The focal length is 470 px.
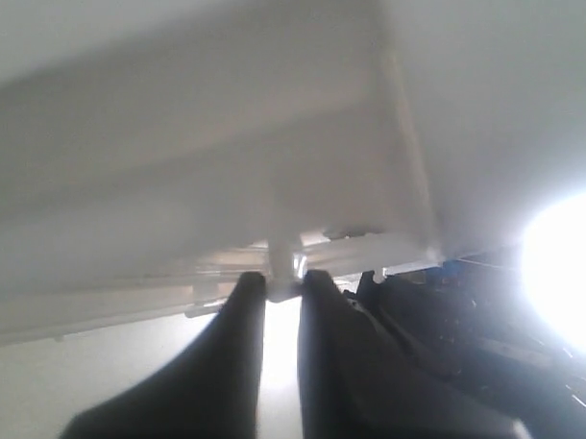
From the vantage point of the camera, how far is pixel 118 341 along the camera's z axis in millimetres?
319

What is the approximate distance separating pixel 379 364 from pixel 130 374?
289 millimetres

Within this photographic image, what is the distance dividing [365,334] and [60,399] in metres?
0.24

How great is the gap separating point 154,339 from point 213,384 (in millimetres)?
308

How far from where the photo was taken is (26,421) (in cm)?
24.3

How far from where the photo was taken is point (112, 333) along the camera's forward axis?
0.32 meters

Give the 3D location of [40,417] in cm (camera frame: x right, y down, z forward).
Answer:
(-13.1, 10.3, 25.2)

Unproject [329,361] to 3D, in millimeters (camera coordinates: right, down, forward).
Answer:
(6, 24, 80)

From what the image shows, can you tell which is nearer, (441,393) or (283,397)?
(441,393)

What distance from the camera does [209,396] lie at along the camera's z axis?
2.55 inches

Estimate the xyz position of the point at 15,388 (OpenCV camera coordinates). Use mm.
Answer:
(-139, 84, 241)

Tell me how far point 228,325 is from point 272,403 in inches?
18.07

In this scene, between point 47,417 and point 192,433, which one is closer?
point 192,433

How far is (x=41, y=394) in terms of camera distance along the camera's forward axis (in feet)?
0.84

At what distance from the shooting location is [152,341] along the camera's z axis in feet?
1.16

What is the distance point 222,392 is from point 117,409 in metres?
0.01

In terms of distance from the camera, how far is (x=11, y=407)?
9.32 inches

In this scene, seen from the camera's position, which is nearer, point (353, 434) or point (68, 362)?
point (353, 434)

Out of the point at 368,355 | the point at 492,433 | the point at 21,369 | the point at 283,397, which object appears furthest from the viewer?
the point at 283,397

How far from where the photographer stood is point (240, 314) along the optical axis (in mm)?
94

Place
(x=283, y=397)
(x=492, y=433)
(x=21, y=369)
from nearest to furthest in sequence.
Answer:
1. (x=492, y=433)
2. (x=21, y=369)
3. (x=283, y=397)

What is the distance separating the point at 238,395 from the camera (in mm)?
72

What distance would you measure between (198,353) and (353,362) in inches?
1.00
